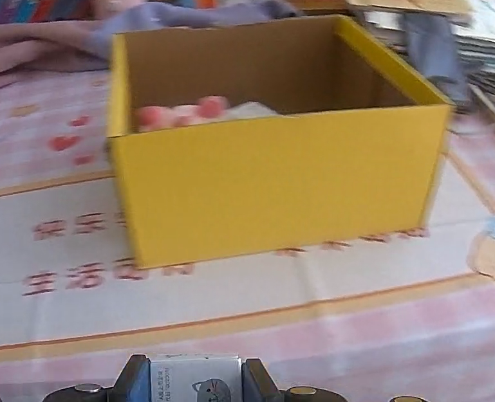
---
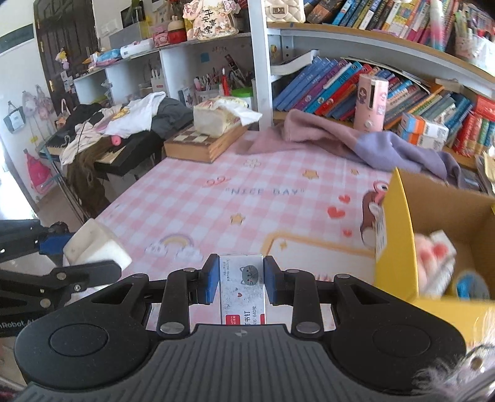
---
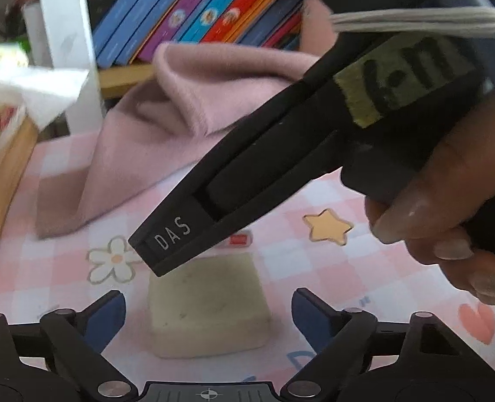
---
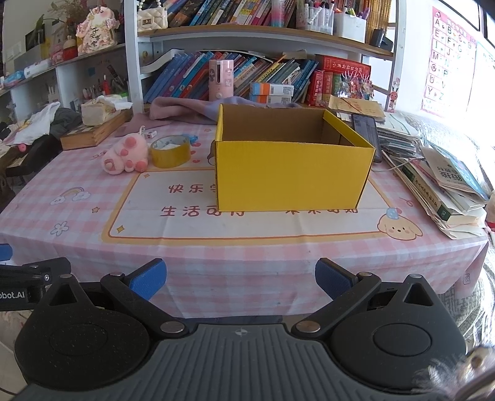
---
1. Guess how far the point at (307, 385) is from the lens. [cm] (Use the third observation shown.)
About 6.1cm.
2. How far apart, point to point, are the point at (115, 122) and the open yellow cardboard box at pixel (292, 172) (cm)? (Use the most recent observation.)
About 66.0cm.
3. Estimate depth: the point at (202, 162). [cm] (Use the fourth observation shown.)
About 49.3cm.
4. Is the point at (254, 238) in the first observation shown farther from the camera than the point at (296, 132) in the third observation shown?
Yes.
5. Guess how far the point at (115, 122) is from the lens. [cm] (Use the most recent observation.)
About 67.7cm.
